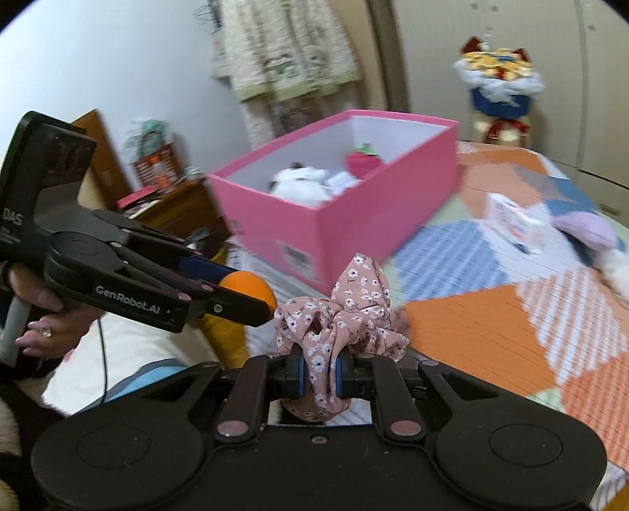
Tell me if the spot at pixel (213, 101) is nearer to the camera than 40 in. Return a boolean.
false
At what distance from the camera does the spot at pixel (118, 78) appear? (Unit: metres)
0.95 m
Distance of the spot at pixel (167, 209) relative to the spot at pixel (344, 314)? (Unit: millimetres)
1247 mm
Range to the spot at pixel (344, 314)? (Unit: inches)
5 in
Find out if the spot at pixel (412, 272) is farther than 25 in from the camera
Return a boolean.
false
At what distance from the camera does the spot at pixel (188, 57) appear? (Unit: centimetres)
114 cm
